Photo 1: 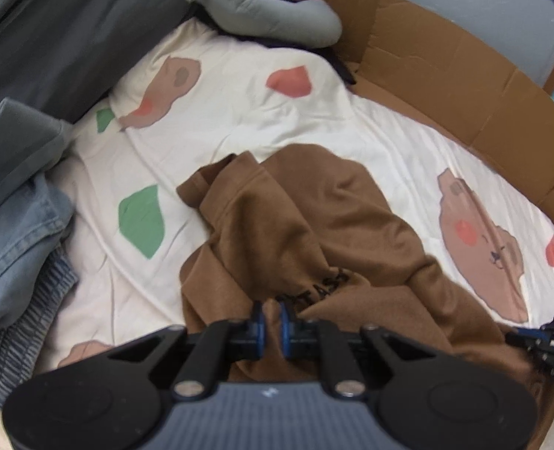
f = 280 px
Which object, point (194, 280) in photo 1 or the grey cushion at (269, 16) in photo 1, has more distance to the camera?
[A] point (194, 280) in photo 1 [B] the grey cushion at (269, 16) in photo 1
B

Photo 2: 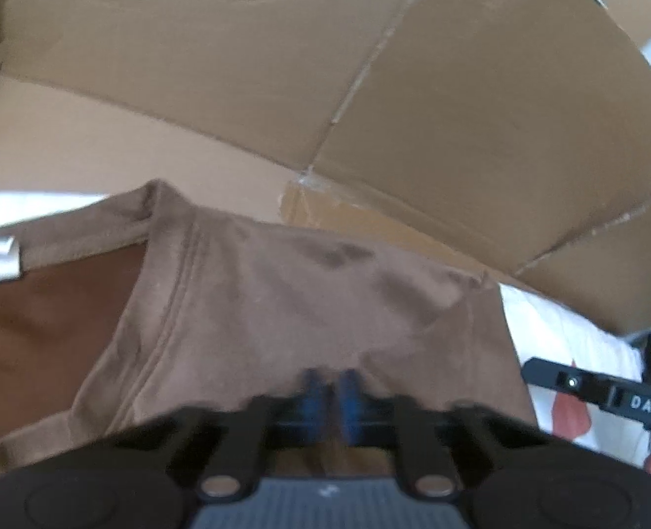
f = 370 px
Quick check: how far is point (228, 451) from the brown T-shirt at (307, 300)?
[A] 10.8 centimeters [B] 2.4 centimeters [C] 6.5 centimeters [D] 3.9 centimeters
A

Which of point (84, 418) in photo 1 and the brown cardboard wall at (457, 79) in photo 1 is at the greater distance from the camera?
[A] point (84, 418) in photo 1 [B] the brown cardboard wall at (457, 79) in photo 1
B

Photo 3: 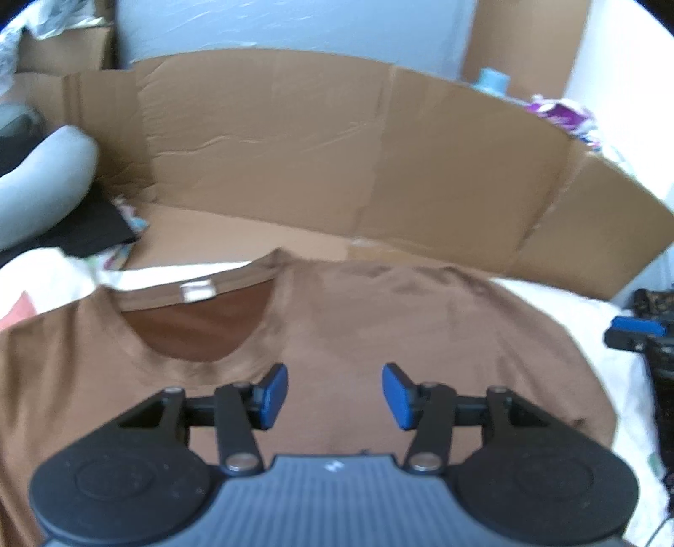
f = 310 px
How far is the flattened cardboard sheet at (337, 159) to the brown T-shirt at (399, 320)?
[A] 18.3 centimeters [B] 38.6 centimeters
A

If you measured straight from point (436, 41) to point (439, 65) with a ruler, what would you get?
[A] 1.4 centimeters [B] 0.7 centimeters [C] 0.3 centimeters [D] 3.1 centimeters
D

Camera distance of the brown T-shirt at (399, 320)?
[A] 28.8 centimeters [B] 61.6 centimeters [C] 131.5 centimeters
A

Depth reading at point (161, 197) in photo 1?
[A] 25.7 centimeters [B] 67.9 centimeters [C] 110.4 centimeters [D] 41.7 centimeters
A

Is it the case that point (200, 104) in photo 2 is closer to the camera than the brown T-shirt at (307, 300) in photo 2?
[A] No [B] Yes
A

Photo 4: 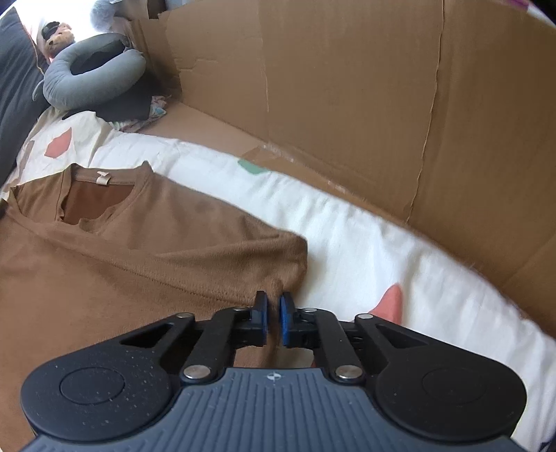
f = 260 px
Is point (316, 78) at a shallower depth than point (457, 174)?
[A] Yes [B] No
B

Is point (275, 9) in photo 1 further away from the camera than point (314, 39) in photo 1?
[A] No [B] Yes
A

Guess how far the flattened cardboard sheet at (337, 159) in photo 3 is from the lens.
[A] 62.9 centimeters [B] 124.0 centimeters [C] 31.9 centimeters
C

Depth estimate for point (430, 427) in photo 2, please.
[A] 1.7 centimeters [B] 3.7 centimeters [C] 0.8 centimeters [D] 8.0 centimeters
D

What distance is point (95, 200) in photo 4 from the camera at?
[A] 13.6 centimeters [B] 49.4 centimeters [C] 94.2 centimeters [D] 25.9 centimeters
D

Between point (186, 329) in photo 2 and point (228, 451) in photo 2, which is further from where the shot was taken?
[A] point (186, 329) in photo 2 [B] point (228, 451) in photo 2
A

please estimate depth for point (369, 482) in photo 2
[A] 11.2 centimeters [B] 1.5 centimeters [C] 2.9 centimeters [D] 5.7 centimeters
D

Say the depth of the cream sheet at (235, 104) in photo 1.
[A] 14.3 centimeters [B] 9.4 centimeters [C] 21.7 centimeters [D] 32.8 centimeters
D

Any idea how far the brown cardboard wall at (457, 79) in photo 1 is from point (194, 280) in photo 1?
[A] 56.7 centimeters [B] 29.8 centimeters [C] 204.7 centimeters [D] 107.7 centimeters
A

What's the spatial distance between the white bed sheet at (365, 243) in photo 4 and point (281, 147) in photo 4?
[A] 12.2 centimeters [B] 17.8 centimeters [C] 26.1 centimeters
B

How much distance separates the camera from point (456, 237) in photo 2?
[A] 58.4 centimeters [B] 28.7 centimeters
B

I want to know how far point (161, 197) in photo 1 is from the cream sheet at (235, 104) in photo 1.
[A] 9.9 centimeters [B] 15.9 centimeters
B

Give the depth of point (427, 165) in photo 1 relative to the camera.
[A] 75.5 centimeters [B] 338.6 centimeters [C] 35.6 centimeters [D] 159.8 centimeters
C

